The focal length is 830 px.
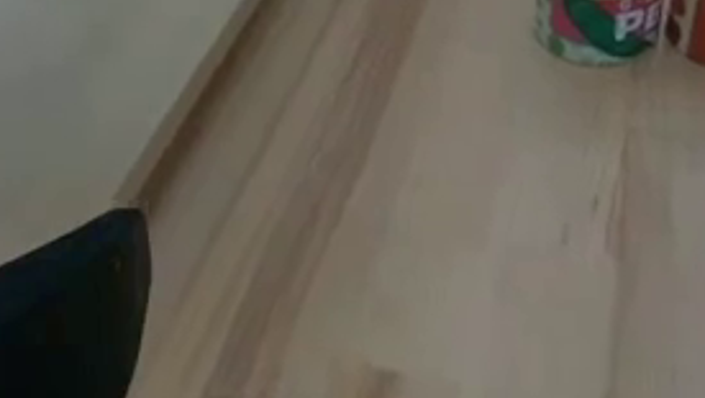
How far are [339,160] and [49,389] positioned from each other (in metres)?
0.301

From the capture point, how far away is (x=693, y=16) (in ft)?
1.237

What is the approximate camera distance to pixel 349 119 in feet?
1.298

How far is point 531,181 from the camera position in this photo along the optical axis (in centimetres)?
35.9

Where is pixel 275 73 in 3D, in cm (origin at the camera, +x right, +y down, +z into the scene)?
(-3.9, -6.5, 42.5)

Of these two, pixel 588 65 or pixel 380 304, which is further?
pixel 588 65

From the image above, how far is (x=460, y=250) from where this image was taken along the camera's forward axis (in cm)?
34.0

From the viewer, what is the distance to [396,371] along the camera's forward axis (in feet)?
1.013

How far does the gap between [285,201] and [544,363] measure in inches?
5.16

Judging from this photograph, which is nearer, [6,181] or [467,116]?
[6,181]

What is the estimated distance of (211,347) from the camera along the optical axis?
0.325 metres

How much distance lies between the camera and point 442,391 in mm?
301

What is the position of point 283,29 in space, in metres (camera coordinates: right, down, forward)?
(-0.037, -0.092, 0.447)

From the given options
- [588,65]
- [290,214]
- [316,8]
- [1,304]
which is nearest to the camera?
[1,304]

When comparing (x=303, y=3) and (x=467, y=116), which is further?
(x=303, y=3)

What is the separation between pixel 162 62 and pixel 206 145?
46mm

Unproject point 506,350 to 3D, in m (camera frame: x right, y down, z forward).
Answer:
(0.056, 0.055, 0.309)

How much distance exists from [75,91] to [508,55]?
208 millimetres

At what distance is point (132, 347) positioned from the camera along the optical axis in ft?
0.336

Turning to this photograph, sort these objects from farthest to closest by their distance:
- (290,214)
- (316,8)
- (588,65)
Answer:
(316,8) → (588,65) → (290,214)

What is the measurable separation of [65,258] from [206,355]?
23.9 cm

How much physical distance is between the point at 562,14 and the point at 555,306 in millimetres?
145

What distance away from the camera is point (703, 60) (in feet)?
1.272
